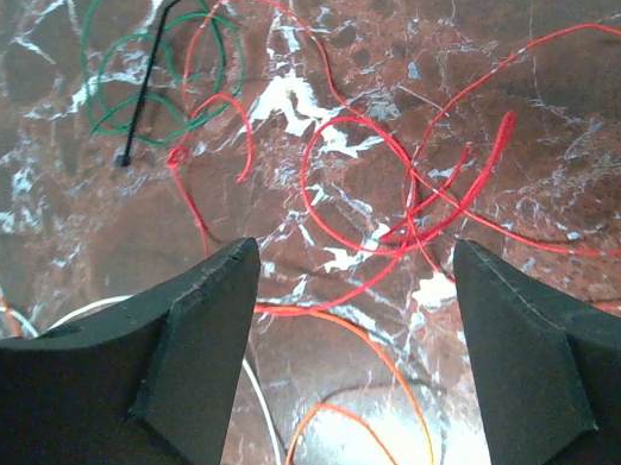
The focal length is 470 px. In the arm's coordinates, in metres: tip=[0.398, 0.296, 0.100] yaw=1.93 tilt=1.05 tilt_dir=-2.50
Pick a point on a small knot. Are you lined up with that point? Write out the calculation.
Small knot: pixel (177, 157)
Where the gripper would land if it went straight down: (422, 245)
Offset right in the picture ≈ -0.158 m
Offset up in the picture ≈ 0.053 m
Picture right, in the arm's axes = (cos(yaw), sin(yaw)) = (cos(1.93), sin(1.93)) = (-0.352, 0.936)
Picture up, in the arm's axes = (-sin(yaw), cos(yaw)) = (-0.936, -0.352)
Move = offset right × picture right + offset up × picture up = -0.158 × (-0.352, 0.936) + 0.053 × (-0.936, -0.352) = (0.006, -0.167) m
Target = tip + move = (0.398, 0.296) + (0.006, -0.167) = (0.404, 0.129) m
Length of the move = √(0.006² + (-0.167)²) = 0.167 m
Lined up (within 0.02 m)? 0.167 ≥ 0.02, so no
